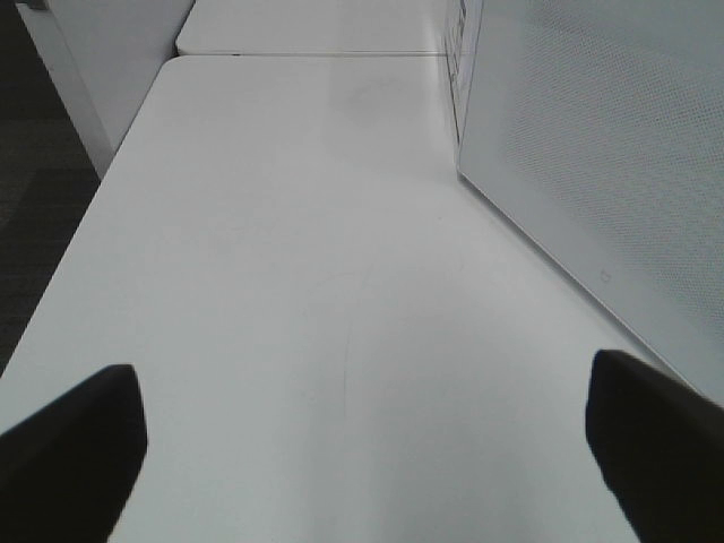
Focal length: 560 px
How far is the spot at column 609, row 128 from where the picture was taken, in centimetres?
About 36.2 centimetres.

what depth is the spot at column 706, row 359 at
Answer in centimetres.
I'd estimate 36.2 centimetres.

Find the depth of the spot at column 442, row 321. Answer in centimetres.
43.6 centimetres or so.

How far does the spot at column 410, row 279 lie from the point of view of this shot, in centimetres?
It's about 46.5 centimetres away.

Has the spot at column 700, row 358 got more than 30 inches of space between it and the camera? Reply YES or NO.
NO

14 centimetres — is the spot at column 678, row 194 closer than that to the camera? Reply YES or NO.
NO

